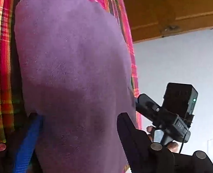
[INFO] 3D dist point (90, 87) to the folded purple fleece cloth @ (71, 77): 20 mm
[INFO] foreground pick, the folded purple fleece cloth @ (71, 77) vs point (167, 18): The folded purple fleece cloth @ (71, 77)
[INFO] camera-to-point (13, 70) distance: 97 mm
[INFO] nearer to lens (point (84, 85) / point (149, 151)): Point (149, 151)
[INFO] lens-to-point (90, 87) distance: 136 mm
[INFO] d(point (84, 85), point (149, 151)): 76 mm
[INFO] point (27, 33) camera depth: 99 mm
[INFO] point (175, 50) depth estimate: 1496 mm
